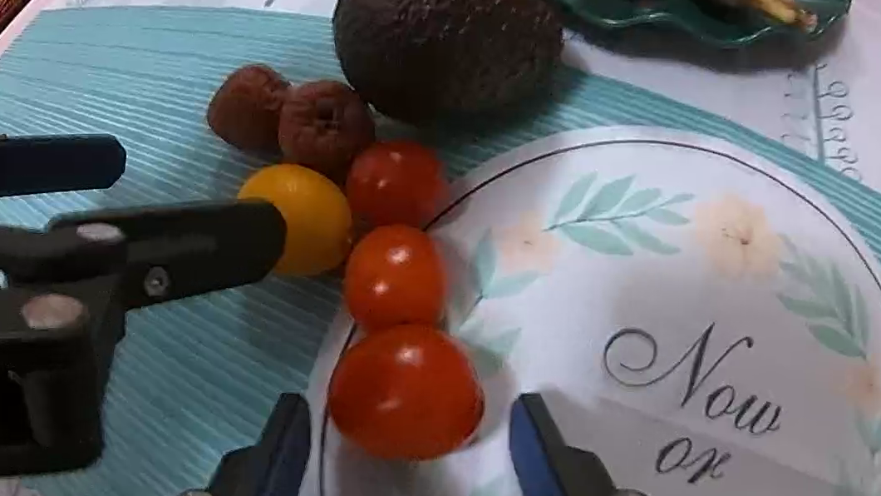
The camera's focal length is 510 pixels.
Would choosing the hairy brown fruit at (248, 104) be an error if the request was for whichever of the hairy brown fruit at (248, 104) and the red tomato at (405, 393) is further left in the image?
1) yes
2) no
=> 2
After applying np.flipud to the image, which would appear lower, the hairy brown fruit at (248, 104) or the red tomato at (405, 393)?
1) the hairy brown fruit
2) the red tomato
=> 1
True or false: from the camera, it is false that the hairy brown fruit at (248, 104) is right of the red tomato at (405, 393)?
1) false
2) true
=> 2
